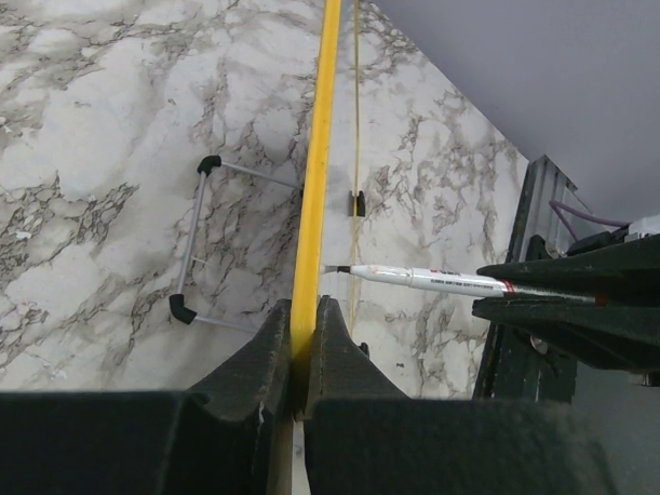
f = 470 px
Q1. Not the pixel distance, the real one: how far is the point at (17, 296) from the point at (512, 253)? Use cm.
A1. roughly 57.3 centimeters

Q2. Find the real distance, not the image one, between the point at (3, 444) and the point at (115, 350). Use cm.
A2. roughly 31.1 centimeters

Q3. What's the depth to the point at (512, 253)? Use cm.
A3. roughly 64.7 centimeters

